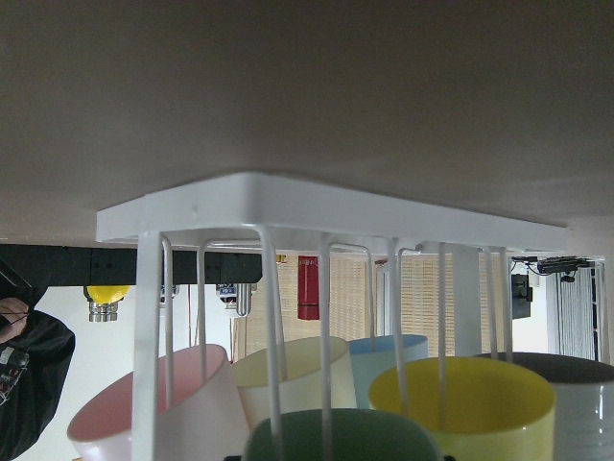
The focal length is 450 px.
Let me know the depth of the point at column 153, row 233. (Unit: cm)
15.8
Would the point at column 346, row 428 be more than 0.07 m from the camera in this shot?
Yes
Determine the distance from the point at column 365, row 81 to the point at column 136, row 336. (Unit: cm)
13.5
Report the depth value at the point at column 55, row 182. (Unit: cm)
13.8
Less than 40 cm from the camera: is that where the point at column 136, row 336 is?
Yes
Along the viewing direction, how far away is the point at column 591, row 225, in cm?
24.9
